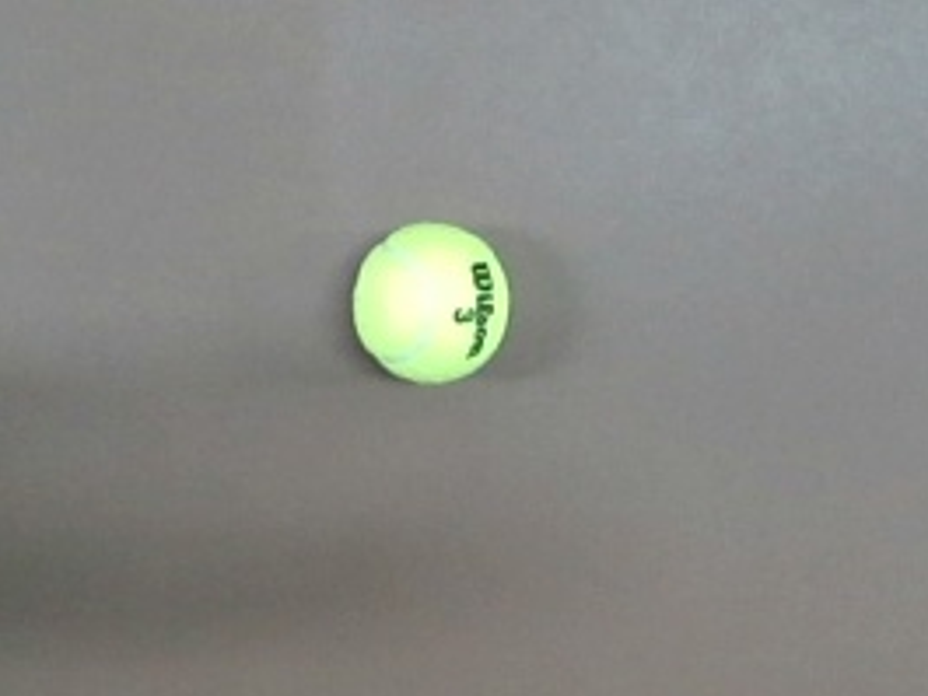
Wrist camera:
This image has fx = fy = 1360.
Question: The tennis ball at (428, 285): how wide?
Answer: Around 2.5 inches

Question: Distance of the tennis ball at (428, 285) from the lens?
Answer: Around 21.9 inches

